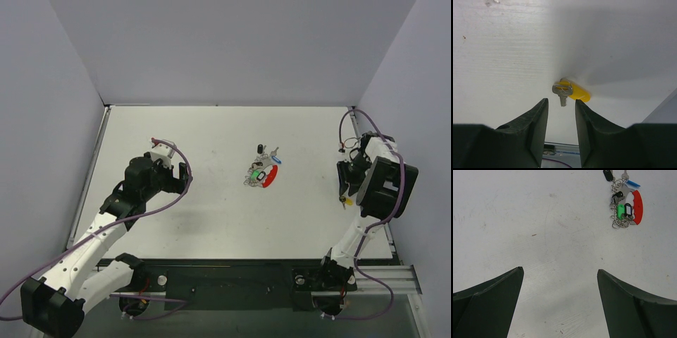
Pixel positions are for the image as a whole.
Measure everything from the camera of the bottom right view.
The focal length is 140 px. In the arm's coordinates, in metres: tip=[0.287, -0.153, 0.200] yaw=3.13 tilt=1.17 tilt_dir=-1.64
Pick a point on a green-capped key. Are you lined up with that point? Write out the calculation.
Green-capped key: at (621, 210)
Going straight down, the gripper lands at: (552, 284)
Gap right in the picture ≈ 0.191 m
Gap up in the picture ≈ 0.212 m
Picture right, in the arm's axes = (cos(yaw), sin(yaw)) = (cos(3.13), sin(3.13)) = (-1.000, 0.012)
Picture up, in the arm's axes = (-sin(yaw), cos(yaw)) = (-0.012, -1.000)
Move = gap right · picture right + gap up · picture up = 0.191 · (-1.000, 0.012) + 0.212 · (-0.012, -1.000) = (-0.194, -0.210) m
New position = tip + move = (0.287, -0.153) + (-0.194, -0.210) = (0.093, -0.363) m
Distance to move = √((-0.194)² + (-0.210)²) = 0.286 m
Lined up (within 0.02 m)? 0.286 ≥ 0.02, so no
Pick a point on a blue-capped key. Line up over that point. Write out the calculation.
Blue-capped key: at (633, 184)
Going straight down, the gripper lands at: (552, 284)
Gap right in the picture ≈ 0.245 m
Gap up in the picture ≈ 0.314 m
Picture right, in the arm's axes = (cos(yaw), sin(yaw)) = (cos(3.13), sin(3.13)) = (-1.000, 0.012)
Picture up, in the arm's axes = (-sin(yaw), cos(yaw)) = (-0.012, -1.000)
Move = gap right · picture right + gap up · picture up = 0.245 · (-1.000, 0.012) + 0.314 · (-0.012, -1.000) = (-0.249, -0.311) m
New position = tip + move = (0.287, -0.153) + (-0.249, -0.311) = (0.038, -0.464) m
Distance to move = √((-0.249)² + (-0.311)²) = 0.398 m
Lined up to begin with (within 0.02 m)? 0.398 ≥ 0.02, so no
